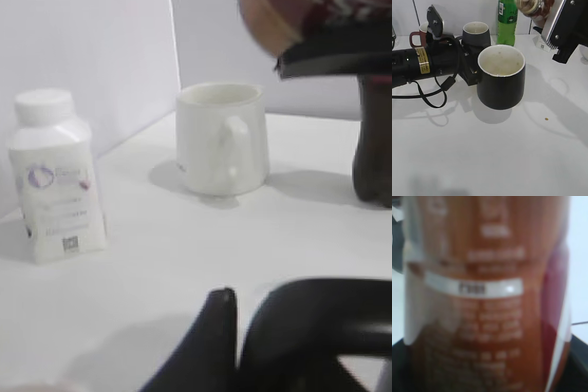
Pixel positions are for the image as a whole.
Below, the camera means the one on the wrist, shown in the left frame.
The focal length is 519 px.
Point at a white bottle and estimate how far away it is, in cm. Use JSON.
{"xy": [56, 174], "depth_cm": 37.6}
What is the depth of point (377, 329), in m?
0.072
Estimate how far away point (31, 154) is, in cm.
36.6
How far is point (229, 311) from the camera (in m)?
0.104
